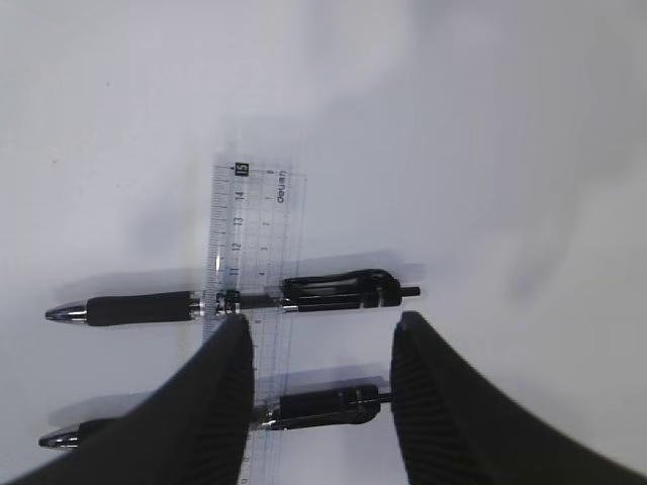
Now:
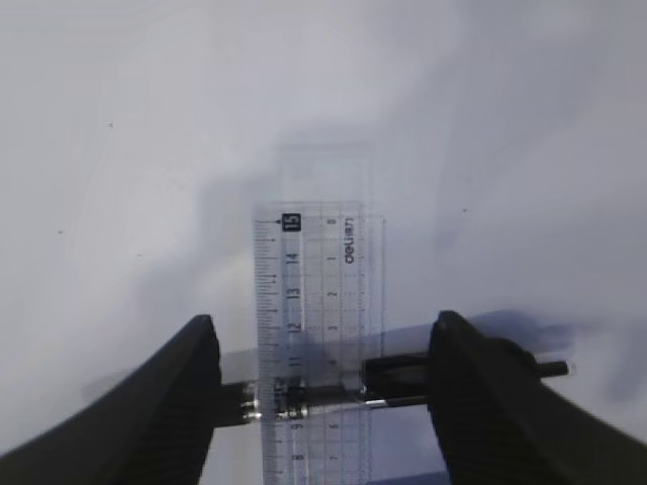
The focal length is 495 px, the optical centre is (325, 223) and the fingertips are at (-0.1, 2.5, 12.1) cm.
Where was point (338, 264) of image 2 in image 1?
[272, 203]
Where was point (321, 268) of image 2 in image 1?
[260, 204]
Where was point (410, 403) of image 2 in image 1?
[316, 310]
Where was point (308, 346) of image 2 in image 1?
[245, 260]
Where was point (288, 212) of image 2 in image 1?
[240, 162]
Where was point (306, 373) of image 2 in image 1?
[241, 282]
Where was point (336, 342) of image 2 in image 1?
[265, 259]
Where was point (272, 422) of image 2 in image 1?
[212, 317]
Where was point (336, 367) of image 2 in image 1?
[264, 278]
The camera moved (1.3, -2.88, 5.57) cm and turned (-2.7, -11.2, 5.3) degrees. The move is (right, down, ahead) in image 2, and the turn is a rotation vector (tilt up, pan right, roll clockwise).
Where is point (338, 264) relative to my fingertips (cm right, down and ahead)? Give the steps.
Same point in image 1: (272, 203)
Lens distortion: small
Without the rotation = (272, 203) rotated by (2.7, 11.2, -5.3) degrees = (366, 180)
Disparity in y = 180 - 264 = -84 px
Pixels from centre = 180 - 223 = -43 px
Depth = (focal length * move down - pixels from centre * move ahead) / disparity = (495 * (-2.88) - (-43) * 5.57) / (-84) = (-1425.6 - (-239.51)) / (-84) = -1186.09 / (-84) = 14.1 cm
Right of the camera = (x - centre x) * depth / focal length = (338 - 325) * 14.1 / 495 = 0.4 cm
Down from the camera = (y - centre y) * depth / focal length = (264 - 223) * 14.1 / 495 = 1.2 cm
Offset = (right, down, depth) - fingertips = (0.4, 1.2, 14.1) - (-0.1, 2.5, 12.1) = (0.5, -1.3, 2.0) cm
Between the fingers? no
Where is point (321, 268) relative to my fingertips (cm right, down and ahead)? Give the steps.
Same point in image 1: (260, 204)
Lens distortion: small
Without the rotation = (260, 204) rotated by (2.7, 11.2, -5.3) degrees = (354, 182)
Disparity in y = 182 - 268 = -86 px
Pixels from centre = 182 - 223 = -41 px
Depth = (focal length * move down - pixels from centre * move ahead) / disparity = (495 * (-2.88) - (-41) * 5.57) / (-86) = (-1425.6 - (-228.37)) / (-86) = -1197.23 / (-86) = 13.9 cm
Right of the camera = (x - centre x) * depth / focal length = (321 - 325) * 13.9 / 495 = -0.1 cm
Down from the camera = (y - centre y) * depth / focal length = (268 - 223) * 13.9 / 495 = 1.3 cm
Offset = (right, down, depth) - fingertips = (-0.1, 1.3, 13.9) - (-0.1, 2.5, 12.1) = (0.0, -1.2, 1.8) cm
Between the fingers? no
